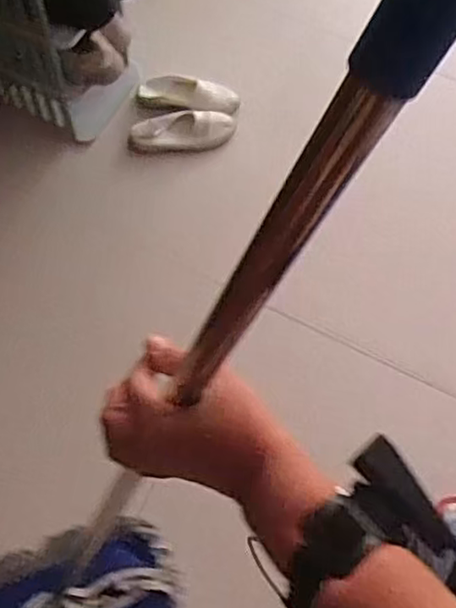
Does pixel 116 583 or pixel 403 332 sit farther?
pixel 403 332

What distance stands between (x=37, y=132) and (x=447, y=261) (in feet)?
3.33

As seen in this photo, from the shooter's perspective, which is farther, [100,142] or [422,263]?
[100,142]

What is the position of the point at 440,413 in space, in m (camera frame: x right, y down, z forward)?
(0.429, 0.211, 1.354)

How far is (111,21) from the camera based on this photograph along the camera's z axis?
122.9 cm

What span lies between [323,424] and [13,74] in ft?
3.32

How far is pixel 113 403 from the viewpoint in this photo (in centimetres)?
46.9

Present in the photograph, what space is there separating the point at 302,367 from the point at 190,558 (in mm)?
418

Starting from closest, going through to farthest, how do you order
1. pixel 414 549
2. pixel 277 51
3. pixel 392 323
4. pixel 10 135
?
pixel 414 549 → pixel 392 323 → pixel 10 135 → pixel 277 51

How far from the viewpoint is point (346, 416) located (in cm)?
138.3

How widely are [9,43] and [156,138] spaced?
1.332 ft

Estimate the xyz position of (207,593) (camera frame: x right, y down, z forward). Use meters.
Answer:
(-0.037, 0.489, 1.210)

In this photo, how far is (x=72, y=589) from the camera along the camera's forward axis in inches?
46.50

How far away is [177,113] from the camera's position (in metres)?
1.50

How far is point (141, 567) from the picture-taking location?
3.946 ft

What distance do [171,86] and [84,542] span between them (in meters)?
1.01

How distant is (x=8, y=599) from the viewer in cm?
117.1

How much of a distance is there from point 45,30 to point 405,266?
2.811ft

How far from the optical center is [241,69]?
5.426 ft

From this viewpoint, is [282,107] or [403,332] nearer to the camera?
[403,332]

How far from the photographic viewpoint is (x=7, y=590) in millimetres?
1176

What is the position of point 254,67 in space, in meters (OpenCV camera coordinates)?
(0.077, -0.683, 1.730)

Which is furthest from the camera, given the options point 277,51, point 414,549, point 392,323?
point 277,51
